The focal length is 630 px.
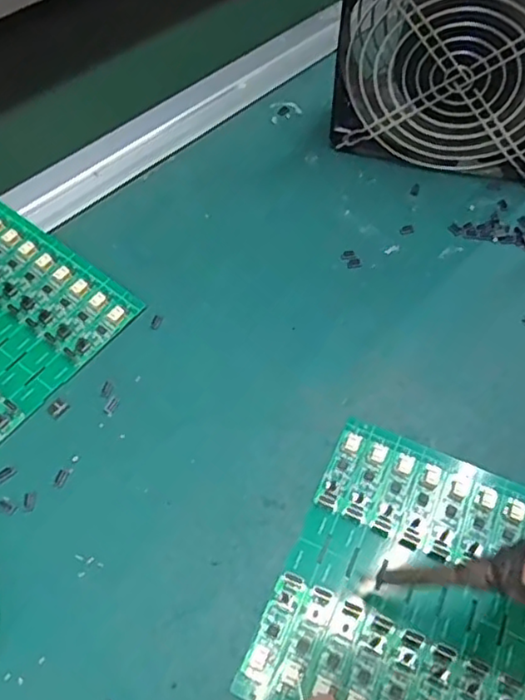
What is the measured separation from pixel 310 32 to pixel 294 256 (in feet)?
0.624

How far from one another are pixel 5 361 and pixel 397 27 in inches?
11.13

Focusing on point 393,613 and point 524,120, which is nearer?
point 393,613

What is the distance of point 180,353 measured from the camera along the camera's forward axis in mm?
353

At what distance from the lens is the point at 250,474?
12.40 inches

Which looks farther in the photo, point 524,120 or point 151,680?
point 524,120

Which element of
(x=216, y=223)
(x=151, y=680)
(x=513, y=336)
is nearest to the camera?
(x=151, y=680)

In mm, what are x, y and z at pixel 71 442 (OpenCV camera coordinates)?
(-94, 45, 323)

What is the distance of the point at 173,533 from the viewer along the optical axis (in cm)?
30.2

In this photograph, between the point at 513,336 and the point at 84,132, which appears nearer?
the point at 513,336

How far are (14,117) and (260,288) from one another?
0.282m

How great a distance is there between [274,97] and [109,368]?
24.5 centimetres

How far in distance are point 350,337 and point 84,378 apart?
0.147m

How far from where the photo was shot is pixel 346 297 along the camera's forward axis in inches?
14.69

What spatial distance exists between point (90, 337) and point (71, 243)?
0.066m

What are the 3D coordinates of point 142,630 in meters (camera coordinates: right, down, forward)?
(-0.050, 0.119, 0.280)

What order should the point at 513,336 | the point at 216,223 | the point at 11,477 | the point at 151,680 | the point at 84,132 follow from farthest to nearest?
the point at 84,132
the point at 216,223
the point at 513,336
the point at 11,477
the point at 151,680

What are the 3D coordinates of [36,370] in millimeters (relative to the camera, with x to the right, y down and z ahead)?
(-118, 10, 342)

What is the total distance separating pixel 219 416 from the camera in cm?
33.4

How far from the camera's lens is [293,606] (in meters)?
0.283

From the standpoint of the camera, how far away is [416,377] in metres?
0.343

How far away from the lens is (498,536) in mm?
294

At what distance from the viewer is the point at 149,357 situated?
0.349 m
